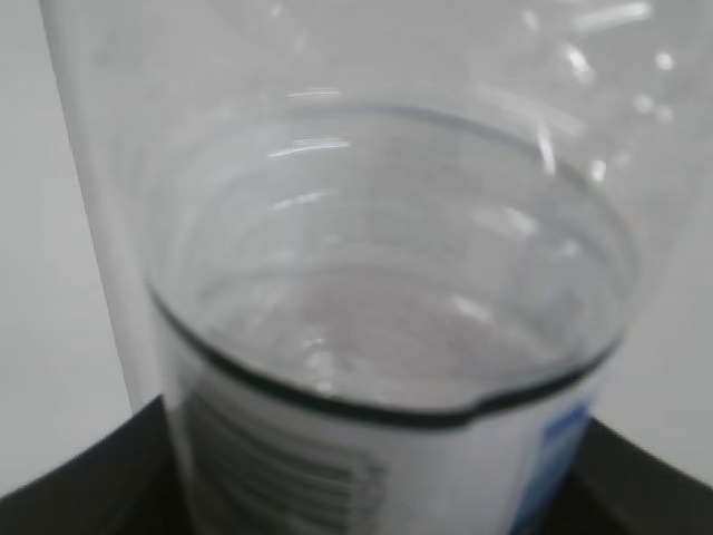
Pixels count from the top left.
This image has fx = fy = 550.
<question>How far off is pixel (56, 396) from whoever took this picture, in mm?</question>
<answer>397 millimetres.</answer>
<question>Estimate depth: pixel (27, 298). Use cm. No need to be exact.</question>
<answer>40 centimetres.</answer>
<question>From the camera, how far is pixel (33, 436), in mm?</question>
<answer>390 millimetres.</answer>
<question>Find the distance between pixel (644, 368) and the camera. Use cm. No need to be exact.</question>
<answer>32 centimetres.</answer>
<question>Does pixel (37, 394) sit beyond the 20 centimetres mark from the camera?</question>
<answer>Yes.</answer>
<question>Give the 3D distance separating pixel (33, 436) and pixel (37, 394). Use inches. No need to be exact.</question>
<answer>1 inch.</answer>
